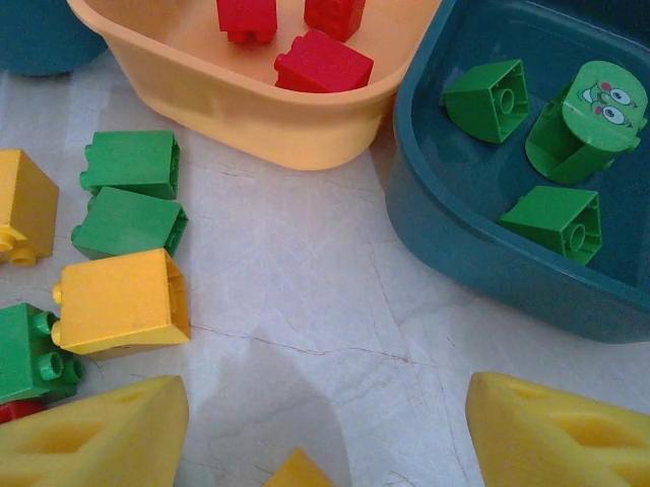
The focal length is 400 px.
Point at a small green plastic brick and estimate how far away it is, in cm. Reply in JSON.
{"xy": [134, 161], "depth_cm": 18.9}
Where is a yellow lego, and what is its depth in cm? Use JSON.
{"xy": [27, 193], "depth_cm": 17.0}
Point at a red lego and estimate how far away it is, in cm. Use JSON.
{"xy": [319, 65], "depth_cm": 19.8}
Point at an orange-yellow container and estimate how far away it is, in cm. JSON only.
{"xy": [204, 81], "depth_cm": 15.8}
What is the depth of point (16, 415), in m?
0.136
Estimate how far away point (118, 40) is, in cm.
15.5
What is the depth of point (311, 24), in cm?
24.7
